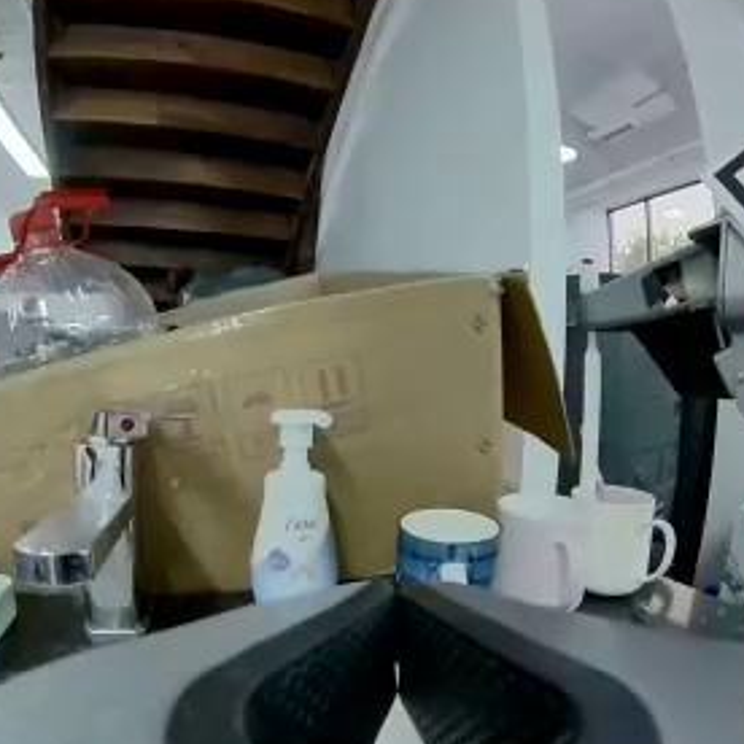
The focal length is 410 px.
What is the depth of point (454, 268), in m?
0.979
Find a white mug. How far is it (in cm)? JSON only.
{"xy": [621, 543], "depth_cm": 33.2}
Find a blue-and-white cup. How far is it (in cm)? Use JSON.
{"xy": [448, 543], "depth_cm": 25.5}
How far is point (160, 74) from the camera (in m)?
1.258
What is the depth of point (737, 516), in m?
0.712
